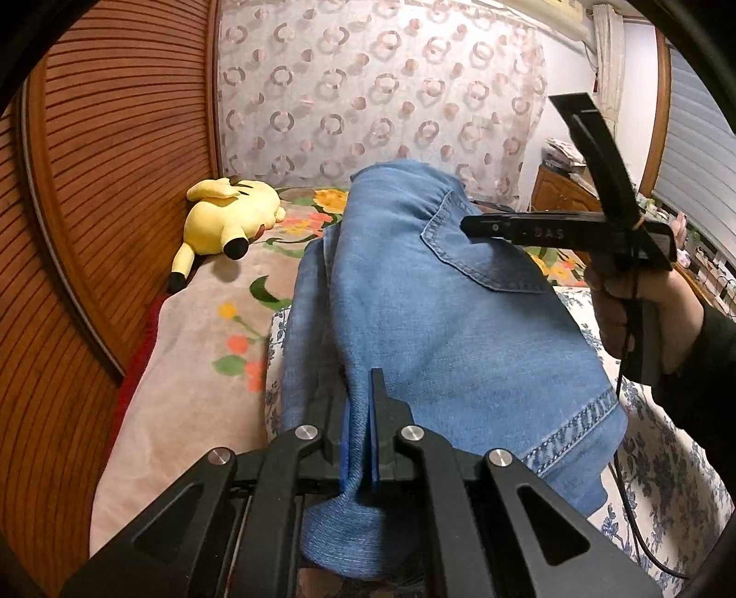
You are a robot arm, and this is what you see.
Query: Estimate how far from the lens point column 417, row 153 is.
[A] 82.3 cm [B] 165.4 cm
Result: [B]
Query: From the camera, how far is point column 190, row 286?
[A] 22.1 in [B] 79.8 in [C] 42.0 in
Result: [A]
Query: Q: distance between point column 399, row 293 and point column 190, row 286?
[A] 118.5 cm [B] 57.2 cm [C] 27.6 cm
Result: [B]
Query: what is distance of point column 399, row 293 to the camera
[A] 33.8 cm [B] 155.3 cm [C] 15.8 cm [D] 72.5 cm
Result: [C]
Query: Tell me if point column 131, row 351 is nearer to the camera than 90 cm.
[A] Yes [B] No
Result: [A]
